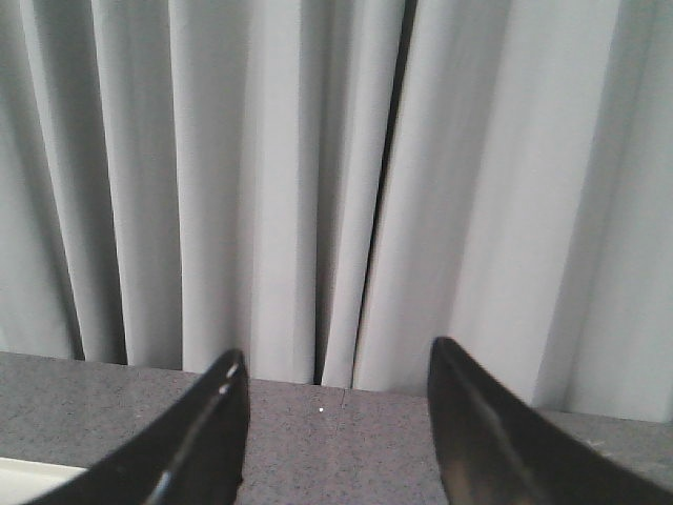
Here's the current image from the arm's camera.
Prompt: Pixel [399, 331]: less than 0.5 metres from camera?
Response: No

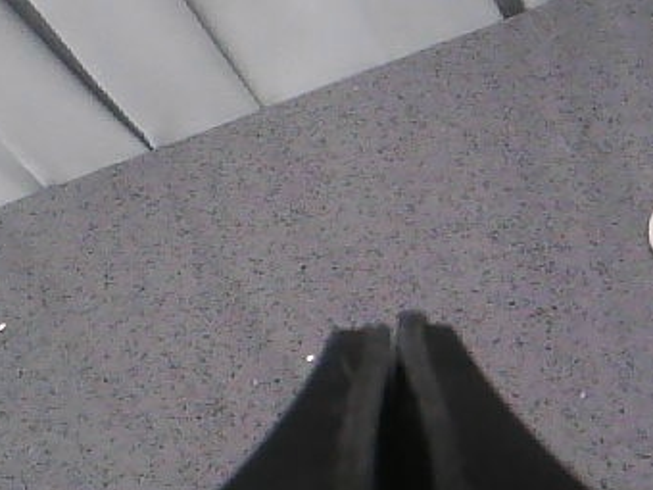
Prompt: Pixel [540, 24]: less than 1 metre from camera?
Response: Yes

